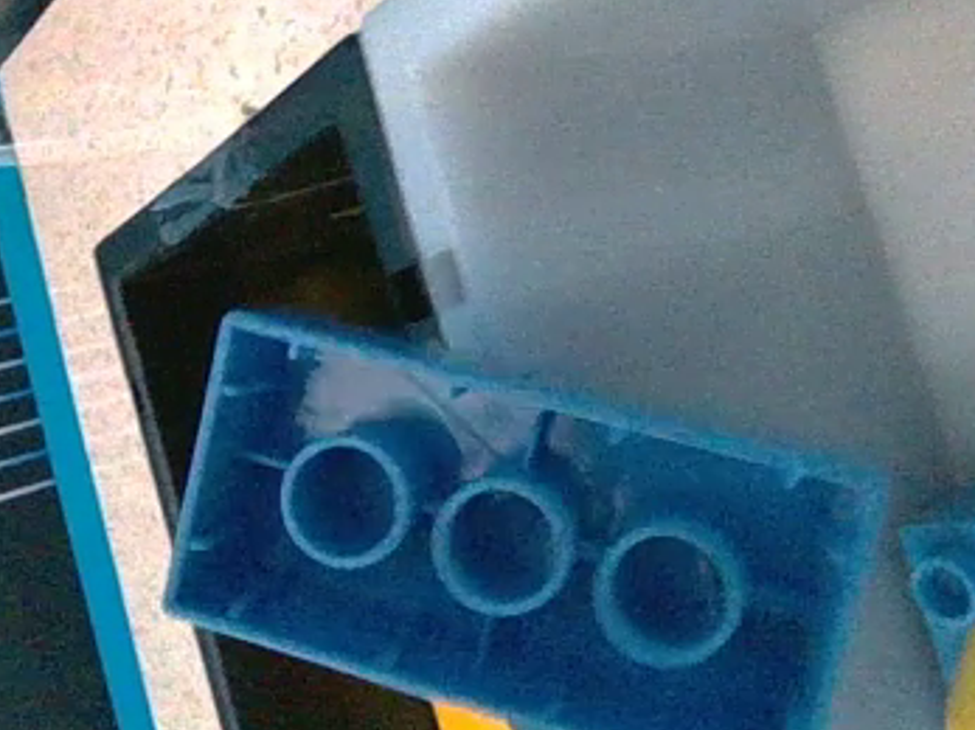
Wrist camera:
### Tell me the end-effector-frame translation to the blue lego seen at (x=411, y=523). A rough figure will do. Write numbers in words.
Zero centimetres right, then zero centimetres up, then two centimetres forward.

